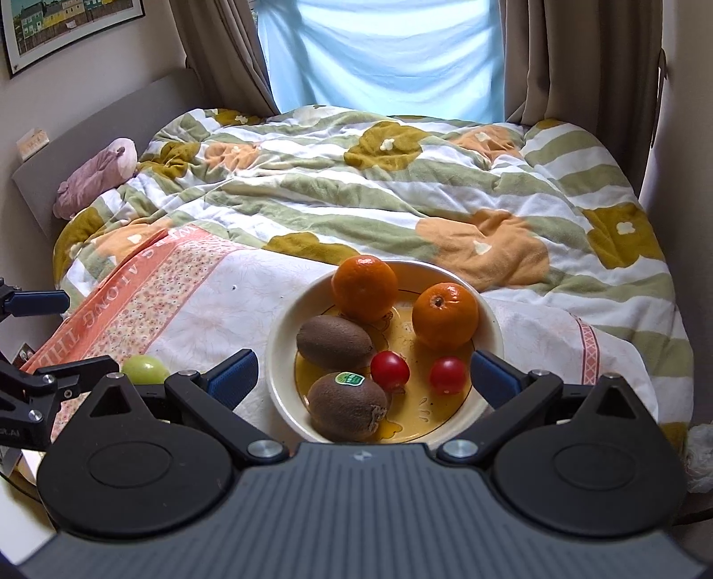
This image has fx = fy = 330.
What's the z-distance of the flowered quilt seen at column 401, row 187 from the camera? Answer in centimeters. 81
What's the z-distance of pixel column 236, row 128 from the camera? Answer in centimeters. 130
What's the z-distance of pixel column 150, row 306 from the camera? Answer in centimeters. 39
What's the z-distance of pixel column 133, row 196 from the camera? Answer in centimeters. 94
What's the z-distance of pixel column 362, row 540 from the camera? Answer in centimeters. 4
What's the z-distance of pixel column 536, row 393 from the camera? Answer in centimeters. 8
